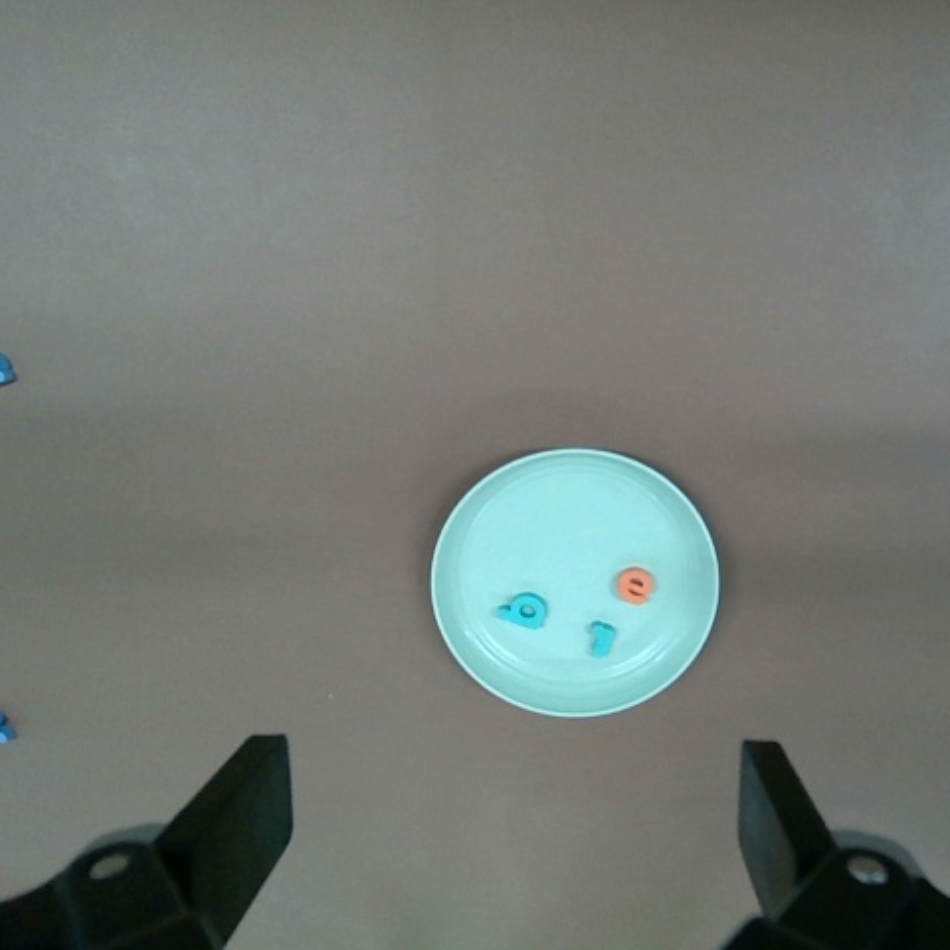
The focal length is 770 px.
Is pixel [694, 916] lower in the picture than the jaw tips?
Yes.
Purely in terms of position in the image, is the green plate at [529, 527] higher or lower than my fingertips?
Higher.
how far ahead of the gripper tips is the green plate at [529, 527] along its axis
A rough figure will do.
Approx. 37 centimetres.
